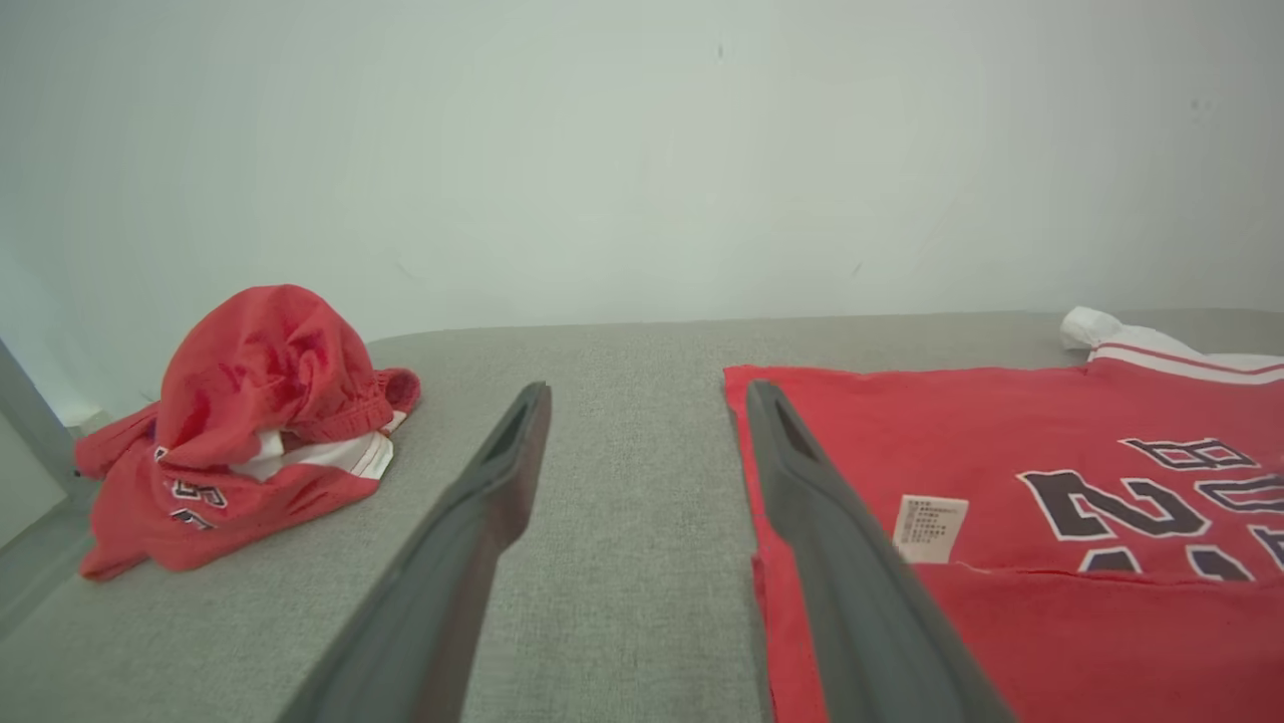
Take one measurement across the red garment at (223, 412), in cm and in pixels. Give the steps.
True size ≈ 11.7 cm
Edges: (190, 333), (273, 532)
Apparent size = √((273 - 190)² + (532 - 333)²) = 216 px
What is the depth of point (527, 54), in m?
0.527
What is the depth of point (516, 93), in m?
0.544
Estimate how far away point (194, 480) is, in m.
0.225
